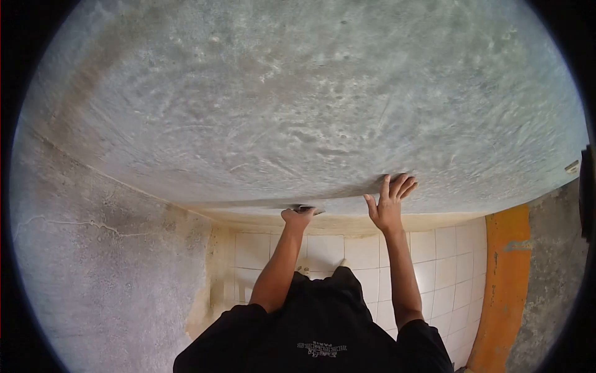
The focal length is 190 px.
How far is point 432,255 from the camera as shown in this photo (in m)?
1.440

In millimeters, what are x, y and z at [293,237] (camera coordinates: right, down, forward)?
(-24, 123, 525)

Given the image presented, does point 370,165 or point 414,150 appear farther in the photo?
point 370,165

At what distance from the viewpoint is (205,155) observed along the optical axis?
0.293 m

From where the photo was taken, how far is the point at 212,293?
116.8cm

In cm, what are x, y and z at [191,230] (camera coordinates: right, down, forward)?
(-65.5, 21.9, 97.6)

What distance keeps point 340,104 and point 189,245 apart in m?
1.132

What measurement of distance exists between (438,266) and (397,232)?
158.6 centimetres

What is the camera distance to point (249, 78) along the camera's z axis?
0.461ft

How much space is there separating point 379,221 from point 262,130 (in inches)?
12.80

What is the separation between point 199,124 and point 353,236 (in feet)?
4.984

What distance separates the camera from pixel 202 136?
0.233 metres

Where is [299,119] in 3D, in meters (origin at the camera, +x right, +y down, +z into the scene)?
(-0.003, -0.082, 0.202)

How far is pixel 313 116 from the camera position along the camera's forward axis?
0.640 feet

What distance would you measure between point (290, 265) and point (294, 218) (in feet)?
0.456

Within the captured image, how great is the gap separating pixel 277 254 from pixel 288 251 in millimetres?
31

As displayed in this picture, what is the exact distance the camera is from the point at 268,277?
449 mm

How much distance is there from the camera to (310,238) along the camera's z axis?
1.530 metres

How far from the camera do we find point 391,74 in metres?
0.124
